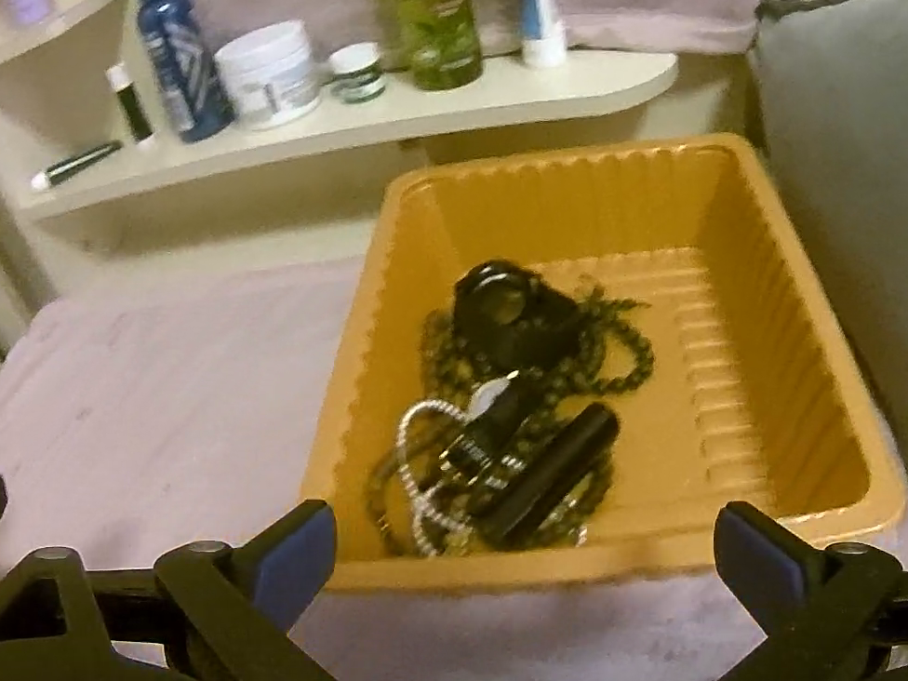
If the camera pans steadily, which direction, left or right, keeps the blue bottle located at (x=199, y=110) in view the longest? -> left
If a short strip of tape had to go all the way around its width, which is it more likely to reach around, the orange tray located at (x=752, y=407) or the blue bottle located at (x=199, y=110)? -> the blue bottle
Is it a mistake to try to cover the orange tray located at (x=752, y=407) with a cloth cut exactly to the outline of the blue bottle located at (x=199, y=110)? -> yes
